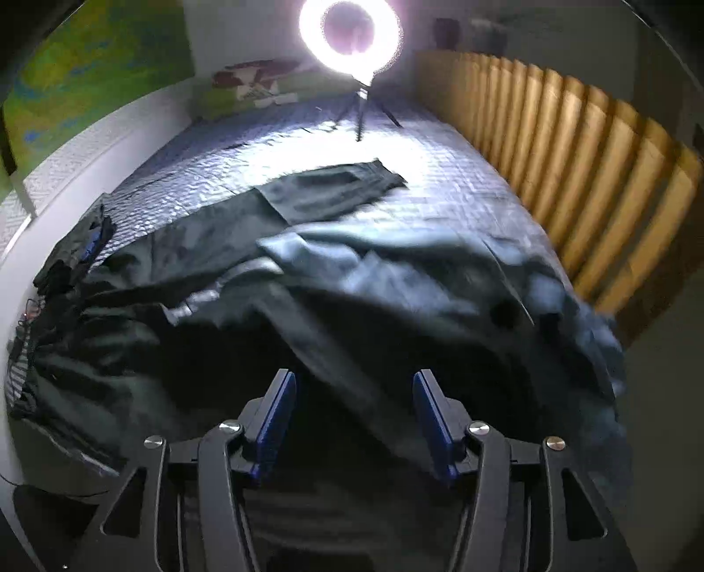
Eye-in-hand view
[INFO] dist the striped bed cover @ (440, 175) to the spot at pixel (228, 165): 20.9 inches
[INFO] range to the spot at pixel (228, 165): 23.4 inches
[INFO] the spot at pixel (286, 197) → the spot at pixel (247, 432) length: 16.4 inches
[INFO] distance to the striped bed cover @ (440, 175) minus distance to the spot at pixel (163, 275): 3.7 inches
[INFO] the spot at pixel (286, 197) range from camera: 16.4 inches
